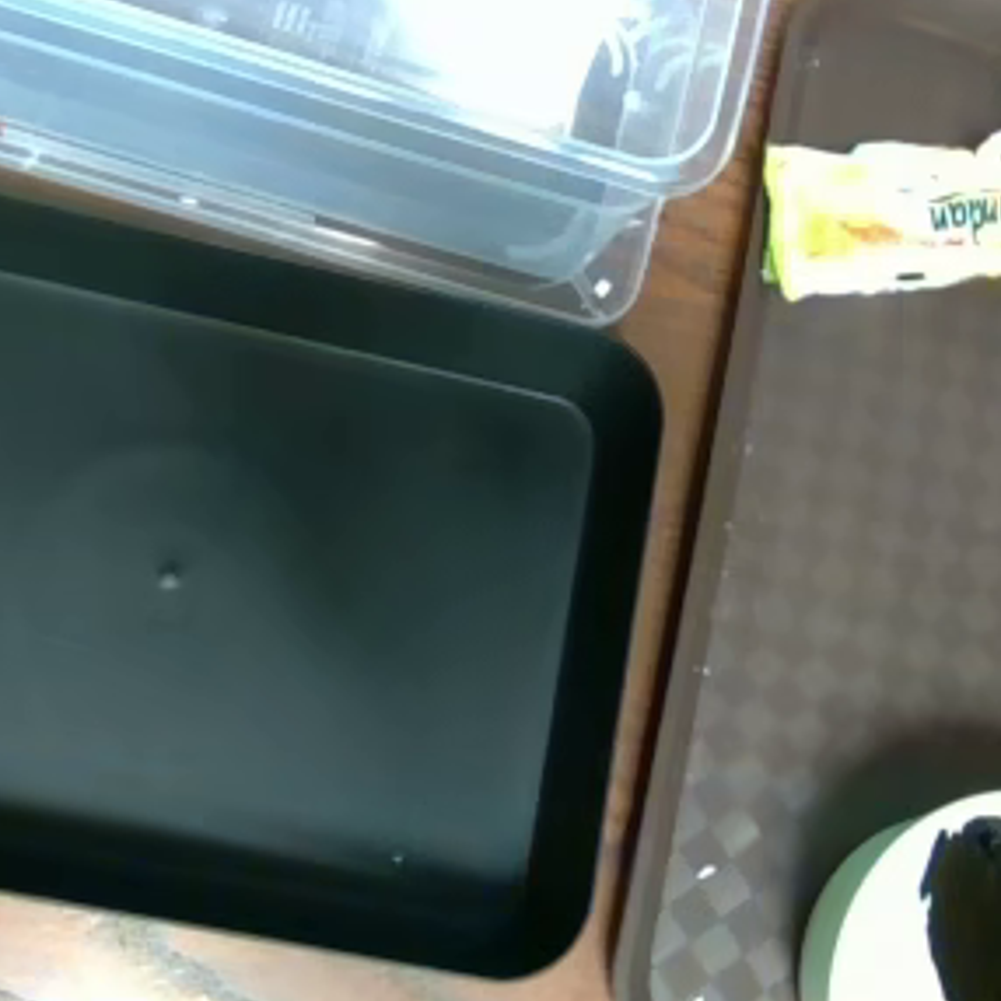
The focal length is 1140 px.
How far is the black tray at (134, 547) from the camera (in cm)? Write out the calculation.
Actual size ≈ 19.4 cm
Edges: (58, 899), (175, 244)
Apparent size = √((175 - 58)² + (899 - 244)²) = 665 px
Depth = focal length · actual size / apparent size = 1140 · 19.4 / 665 = 33.3 cm
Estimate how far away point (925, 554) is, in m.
0.381
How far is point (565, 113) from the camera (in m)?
0.397
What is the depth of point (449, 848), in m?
0.338
